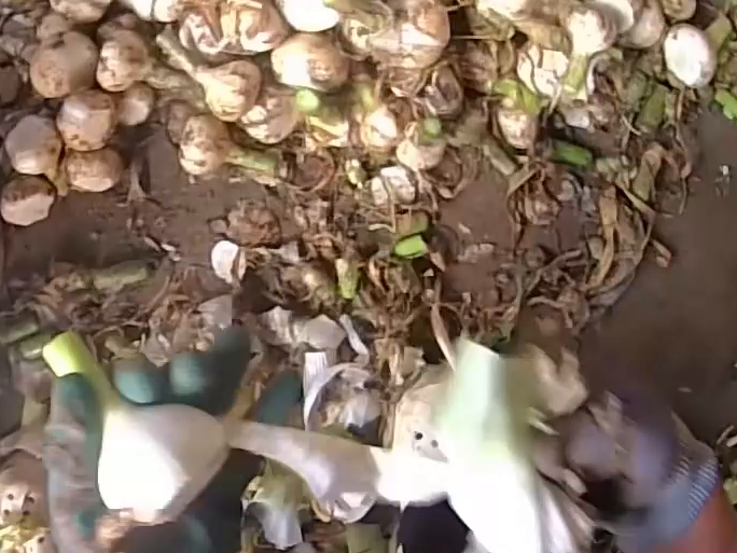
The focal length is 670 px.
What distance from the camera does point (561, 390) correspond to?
25.8cm

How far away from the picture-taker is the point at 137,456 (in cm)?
25.3

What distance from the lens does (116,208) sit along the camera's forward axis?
0.576 meters

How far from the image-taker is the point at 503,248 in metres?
0.589

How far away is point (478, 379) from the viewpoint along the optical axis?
0.802ft

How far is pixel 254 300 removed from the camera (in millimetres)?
576

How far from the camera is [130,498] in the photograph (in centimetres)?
24.7

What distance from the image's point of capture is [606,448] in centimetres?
25.5

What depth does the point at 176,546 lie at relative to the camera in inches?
11.04
